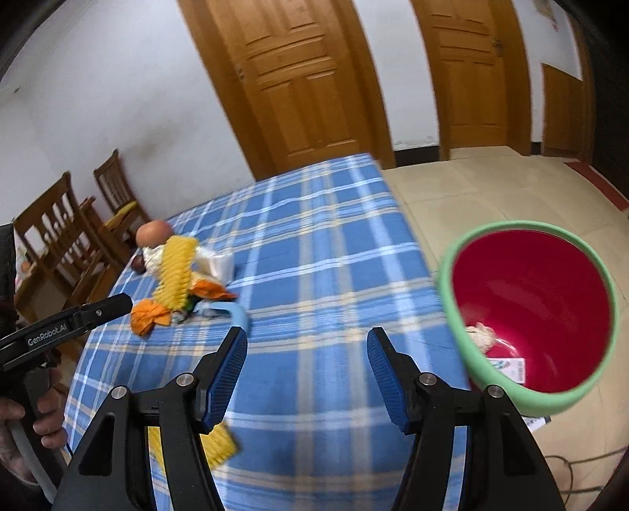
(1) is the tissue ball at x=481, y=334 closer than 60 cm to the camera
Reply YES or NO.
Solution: YES
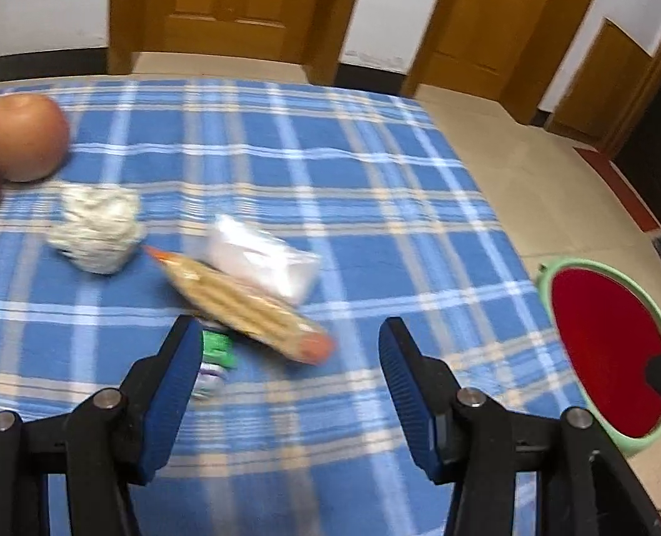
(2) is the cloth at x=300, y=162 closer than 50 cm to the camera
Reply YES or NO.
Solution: YES
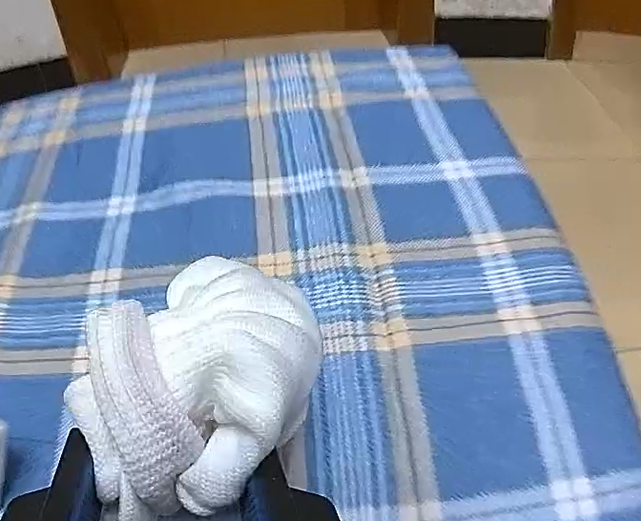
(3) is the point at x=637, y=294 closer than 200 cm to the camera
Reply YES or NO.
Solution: YES
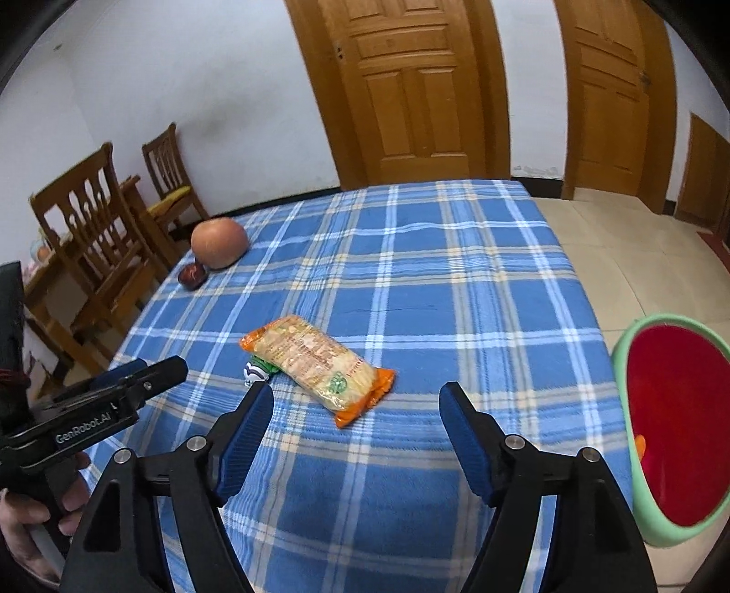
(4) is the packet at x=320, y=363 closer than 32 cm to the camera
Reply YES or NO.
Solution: YES
